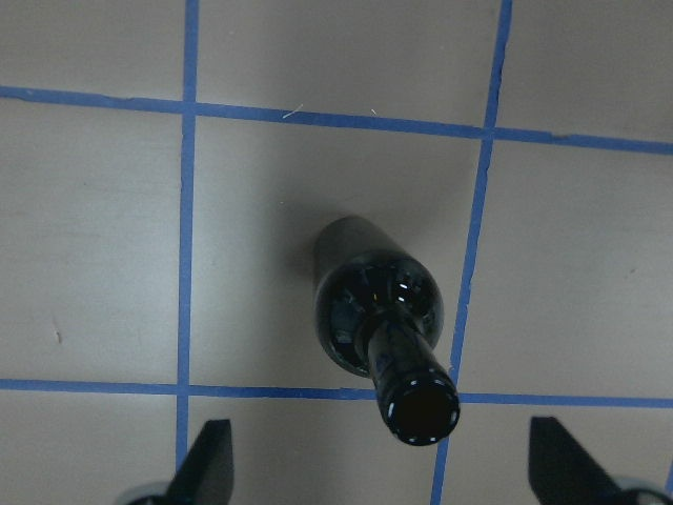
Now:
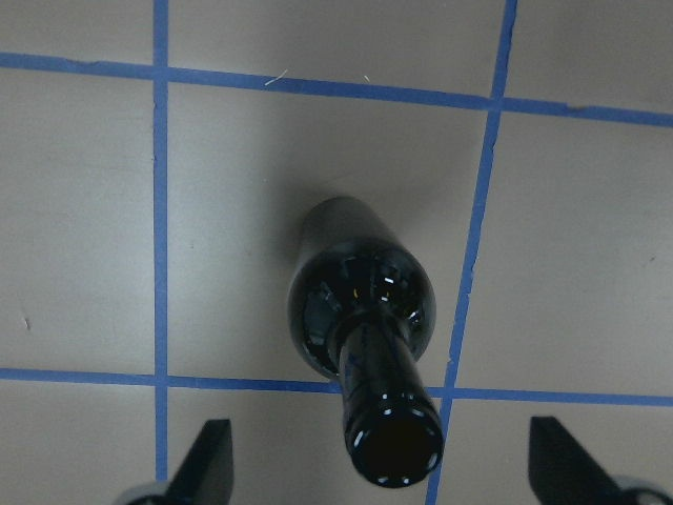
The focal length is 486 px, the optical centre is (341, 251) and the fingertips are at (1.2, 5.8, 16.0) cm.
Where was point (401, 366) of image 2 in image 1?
[421, 351]
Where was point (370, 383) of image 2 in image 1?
[397, 365]
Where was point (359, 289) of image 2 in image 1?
[377, 294]
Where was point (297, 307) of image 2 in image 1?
[323, 312]
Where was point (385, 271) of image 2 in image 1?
[400, 278]
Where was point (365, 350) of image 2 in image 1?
[390, 341]
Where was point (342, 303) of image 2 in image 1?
[364, 306]
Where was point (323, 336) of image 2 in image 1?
[349, 334]
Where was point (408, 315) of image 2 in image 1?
[422, 315]
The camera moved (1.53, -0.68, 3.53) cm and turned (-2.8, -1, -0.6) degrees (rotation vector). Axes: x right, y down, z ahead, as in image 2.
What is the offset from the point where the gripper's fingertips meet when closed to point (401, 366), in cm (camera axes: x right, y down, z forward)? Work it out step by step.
Match in image 1: (421, 351)
Lens distortion: small
Without the rotation = (421, 351) rotated by (2.8, 1, 0.6) degrees = (428, 328)
Parallax in y = 328 − 366 = -38 px
Pixels from centre = 328 − 251 = 77 px
Depth = (focal length × move down − pixels from centre × move ahead) / parallax = (486 × (-0.68) − 77 × 3.53) / (-38) = (-330.48 − 271.81) / (-38) = -602.29 / (-38) = 15.8 cm
Right of the camera = (x − centre x) × depth / focal length = (401 − 341) × 15.8 / 486 = 2.0 cm
Down from the camera = (y − centre y) × depth / focal length = (366 − 251) × 15.8 / 486 = 3.7 cm
Offset = (right, down, depth) − fingertips = (2.0, 3.7, 15.8) − (1.2, 5.8, 16.0) = (0.8, -2.1, -0.2) cm
Would closing now pinch that exact spot? no
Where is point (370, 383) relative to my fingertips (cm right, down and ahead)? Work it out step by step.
Match in image 1: (397, 365)
Lens distortion: small
Without the rotation = (397, 365) rotated by (2.8, 1, 0.6) degrees = (404, 341)
Parallax in y = 341 − 383 = -42 px
Pixels from centre = 341 − 251 = 90 px
Depth = (focal length × move down − pixels from centre × move ahead) / parallax = (486 × (-0.68) − 90 × 3.53) / (-42) = (-330.48 − 317.7) / (-42) = -648.18 / (-42) = 15.4 cm
Right of the camera = (x − centre x) × depth / focal length = (370 − 341) × 15.4 / 486 = 0.9 cm
Down from the camera = (y − centre y) × depth / focal length = (383 − 251) × 15.4 / 486 = 4.2 cm
Offset = (right, down, depth) − fingertips = (0.9, 4.2, 15.4) − (1.2, 5.8, 16.0) = (-0.3, -1.6, -0.6) cm
Would closing now pinch that exact spot? maybe
